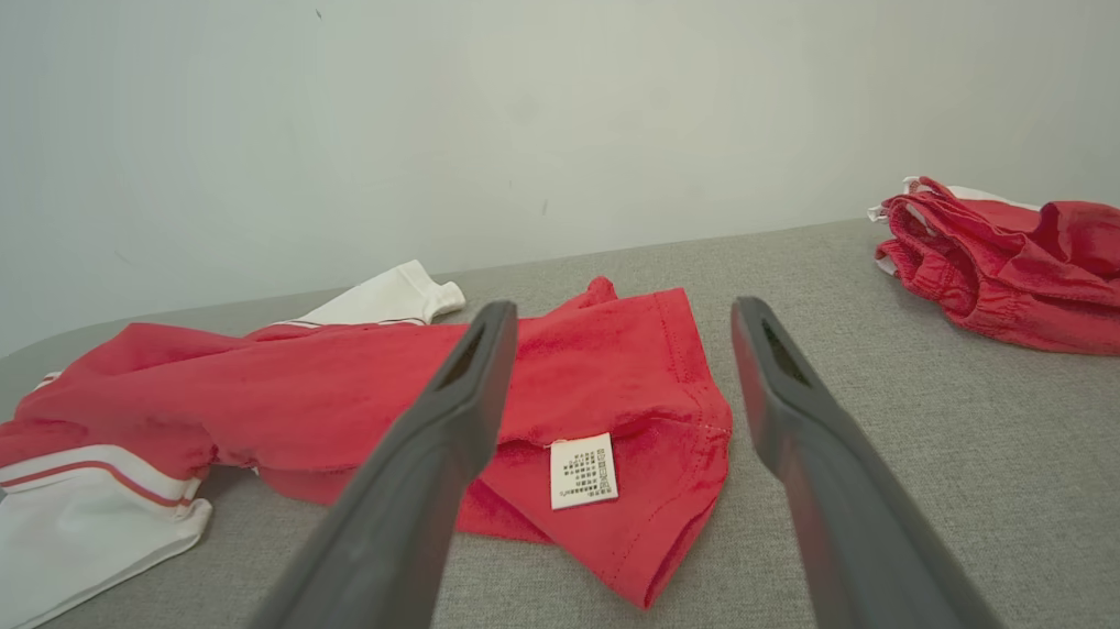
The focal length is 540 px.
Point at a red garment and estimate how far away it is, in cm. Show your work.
Position in the image: (1065, 277)
Edges: (1064, 351), (1087, 202)
Apparent size = √((1087 - 1064)² + (351 - 202)²) = 151 px
True size ≈ 7.8 cm
Depth = focal length · true size / apparent size = 540 · 7.8 / 151 = 27.9 cm
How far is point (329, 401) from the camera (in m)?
0.249
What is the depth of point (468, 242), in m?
0.665
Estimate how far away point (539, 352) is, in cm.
27.5
